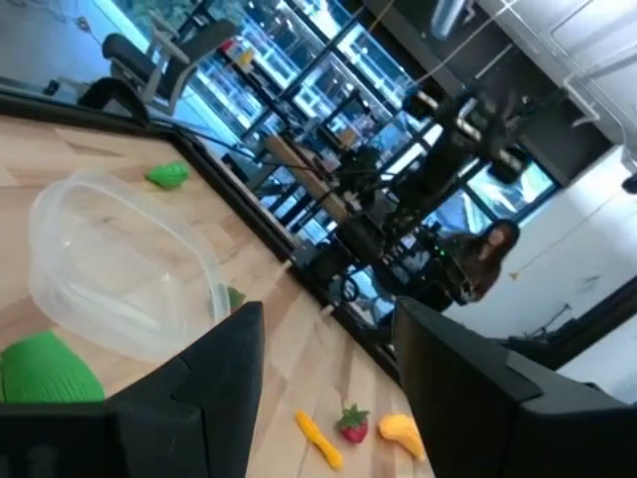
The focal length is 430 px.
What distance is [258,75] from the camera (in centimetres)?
438.5

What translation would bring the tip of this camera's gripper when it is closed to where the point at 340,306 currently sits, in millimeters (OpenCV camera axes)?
(36, 100, 667)

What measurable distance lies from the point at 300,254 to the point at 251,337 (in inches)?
28.32

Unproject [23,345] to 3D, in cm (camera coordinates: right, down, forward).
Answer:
(-15.4, 5.6, 21.2)

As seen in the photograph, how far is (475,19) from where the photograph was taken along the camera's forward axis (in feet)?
13.79

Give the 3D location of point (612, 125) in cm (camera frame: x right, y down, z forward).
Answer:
(266.4, -103.1, 409.8)

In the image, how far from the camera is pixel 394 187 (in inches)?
28.66

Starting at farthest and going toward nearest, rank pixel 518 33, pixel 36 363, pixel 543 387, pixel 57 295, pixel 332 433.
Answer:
pixel 518 33 → pixel 332 433 → pixel 57 295 → pixel 36 363 → pixel 543 387

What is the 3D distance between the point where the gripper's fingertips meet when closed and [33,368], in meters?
0.18

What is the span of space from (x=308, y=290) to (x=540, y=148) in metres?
4.38

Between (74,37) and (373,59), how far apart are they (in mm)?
2767

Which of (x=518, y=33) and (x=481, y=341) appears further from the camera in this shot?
(x=518, y=33)

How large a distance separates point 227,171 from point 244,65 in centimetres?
395.1

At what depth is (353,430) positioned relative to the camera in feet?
1.59

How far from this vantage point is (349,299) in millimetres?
800

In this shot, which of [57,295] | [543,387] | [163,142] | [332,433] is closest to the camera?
[543,387]

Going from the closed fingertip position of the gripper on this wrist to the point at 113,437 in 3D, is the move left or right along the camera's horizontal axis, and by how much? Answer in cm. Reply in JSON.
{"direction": "left", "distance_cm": 1.9}

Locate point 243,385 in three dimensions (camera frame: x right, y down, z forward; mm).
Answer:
(-14, 27, 78)

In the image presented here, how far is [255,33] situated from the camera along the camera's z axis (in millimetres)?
4357

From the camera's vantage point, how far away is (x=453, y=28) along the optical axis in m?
4.24

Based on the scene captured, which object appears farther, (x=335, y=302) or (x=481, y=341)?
(x=335, y=302)

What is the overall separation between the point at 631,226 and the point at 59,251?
5.15 m

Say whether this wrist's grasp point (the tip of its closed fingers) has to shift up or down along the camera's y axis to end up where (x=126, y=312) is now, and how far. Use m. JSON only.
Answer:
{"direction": "down", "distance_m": 0.041}

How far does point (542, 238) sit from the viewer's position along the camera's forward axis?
14.850ft

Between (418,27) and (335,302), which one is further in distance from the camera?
(418,27)

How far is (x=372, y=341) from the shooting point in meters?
0.78

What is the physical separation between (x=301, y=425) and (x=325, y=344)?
22.1 cm
